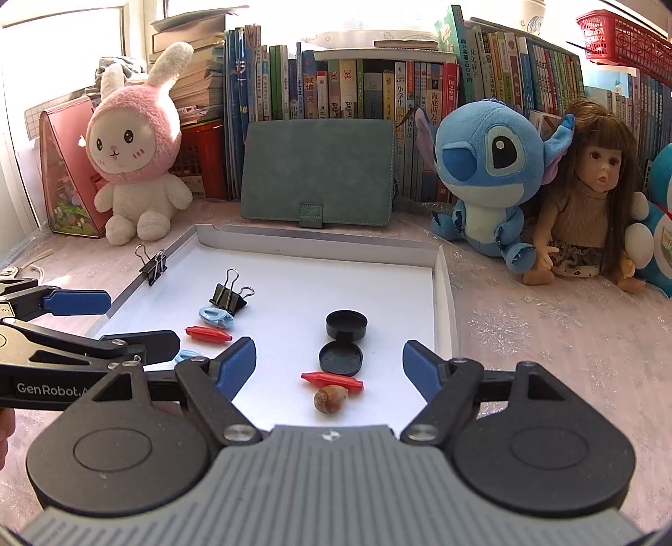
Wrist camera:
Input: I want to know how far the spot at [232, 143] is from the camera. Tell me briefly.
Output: About 18.6 inches from the camera.
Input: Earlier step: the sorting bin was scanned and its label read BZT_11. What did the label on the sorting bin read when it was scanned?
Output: The sorting bin's label read BZT_11.
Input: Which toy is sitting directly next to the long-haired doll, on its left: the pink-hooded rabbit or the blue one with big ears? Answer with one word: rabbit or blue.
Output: Blue
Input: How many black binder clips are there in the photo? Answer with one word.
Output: Two
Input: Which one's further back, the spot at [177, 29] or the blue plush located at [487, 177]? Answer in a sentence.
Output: The farther one is the spot at [177, 29].
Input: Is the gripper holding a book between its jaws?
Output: No, it isn't.
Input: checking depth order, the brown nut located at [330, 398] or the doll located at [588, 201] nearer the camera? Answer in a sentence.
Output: Pretty sure it's the brown nut.
